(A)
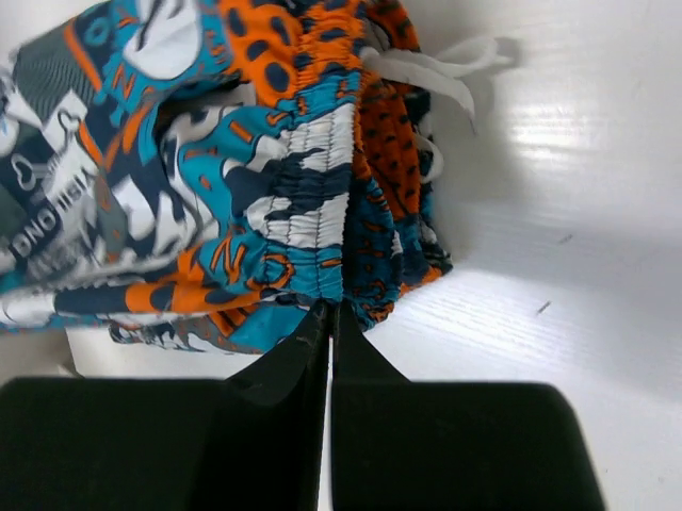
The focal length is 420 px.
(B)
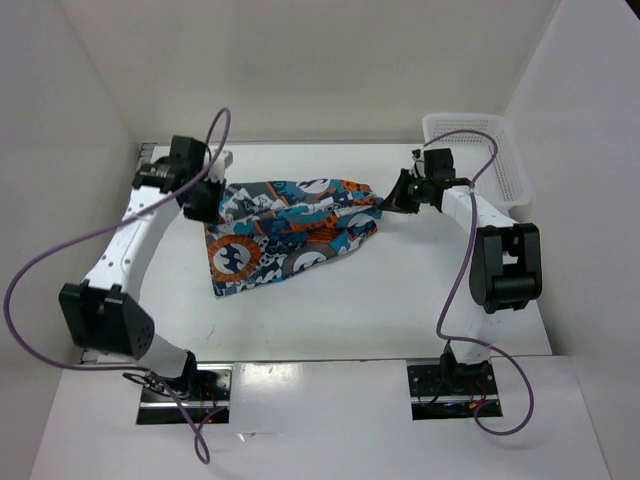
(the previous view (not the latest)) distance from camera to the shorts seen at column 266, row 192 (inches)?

Depth: 5.7 in.

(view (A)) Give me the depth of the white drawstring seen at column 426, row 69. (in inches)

7.1 in, roughly.

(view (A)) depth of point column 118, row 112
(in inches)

Around 7.4 in.

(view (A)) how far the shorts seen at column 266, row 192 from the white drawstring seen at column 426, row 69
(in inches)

It's about 3.6 in.

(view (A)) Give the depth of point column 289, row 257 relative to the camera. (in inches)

5.4 in, roughly.

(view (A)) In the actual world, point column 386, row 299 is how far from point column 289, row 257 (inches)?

Approximately 1.8 in.

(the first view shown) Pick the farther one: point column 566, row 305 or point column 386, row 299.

Farther: point column 566, row 305

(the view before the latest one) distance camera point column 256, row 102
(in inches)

It's about 6.1 in away.

